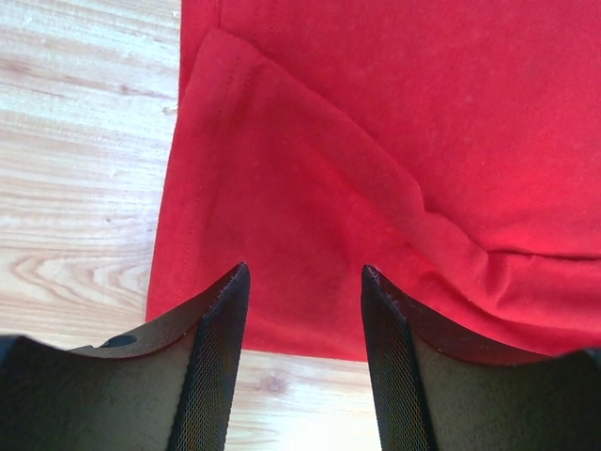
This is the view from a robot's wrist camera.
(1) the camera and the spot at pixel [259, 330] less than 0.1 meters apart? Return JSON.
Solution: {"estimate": false}
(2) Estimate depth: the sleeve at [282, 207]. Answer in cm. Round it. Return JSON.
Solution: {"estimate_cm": 16}
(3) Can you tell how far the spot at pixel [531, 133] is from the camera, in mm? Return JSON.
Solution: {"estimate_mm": 166}
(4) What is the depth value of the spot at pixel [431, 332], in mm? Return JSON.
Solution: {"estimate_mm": 83}
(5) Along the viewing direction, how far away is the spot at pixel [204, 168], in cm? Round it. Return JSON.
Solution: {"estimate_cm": 15}
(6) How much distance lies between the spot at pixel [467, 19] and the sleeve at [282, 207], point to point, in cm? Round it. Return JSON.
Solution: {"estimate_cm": 11}
